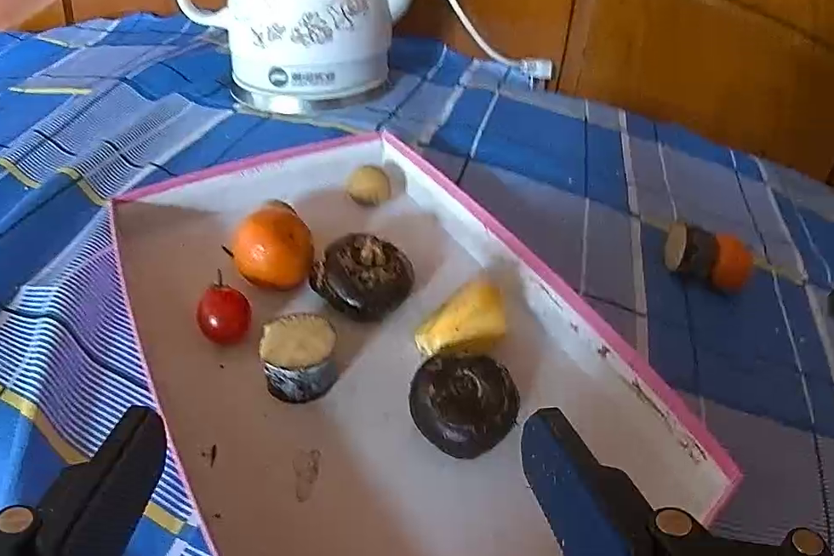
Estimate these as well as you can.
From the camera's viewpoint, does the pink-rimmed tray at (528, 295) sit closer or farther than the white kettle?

closer

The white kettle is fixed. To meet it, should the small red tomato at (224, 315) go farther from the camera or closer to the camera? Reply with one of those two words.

farther

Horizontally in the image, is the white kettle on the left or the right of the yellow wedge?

left

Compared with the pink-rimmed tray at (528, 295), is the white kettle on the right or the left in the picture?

left

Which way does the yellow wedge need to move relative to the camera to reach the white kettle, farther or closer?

farther

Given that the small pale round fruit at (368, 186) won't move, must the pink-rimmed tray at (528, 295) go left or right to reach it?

left

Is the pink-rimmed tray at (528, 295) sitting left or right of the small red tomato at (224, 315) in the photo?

right

